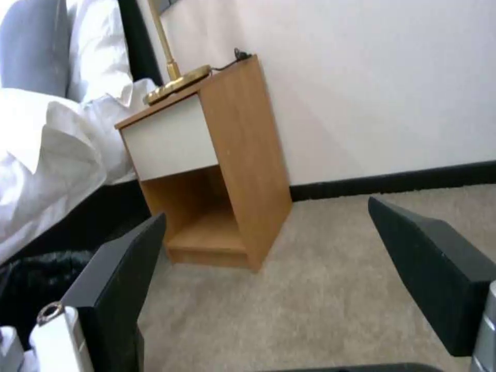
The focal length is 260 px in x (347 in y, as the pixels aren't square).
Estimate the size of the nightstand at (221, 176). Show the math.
Real span ≈ 49.6 cm
Opposite edges: (149, 206), (281, 153)
Span in the image = √((281 - 149)² + (206 - 153)²) = 142 px
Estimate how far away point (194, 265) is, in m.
0.923
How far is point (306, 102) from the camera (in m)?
0.840
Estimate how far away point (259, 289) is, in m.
0.706
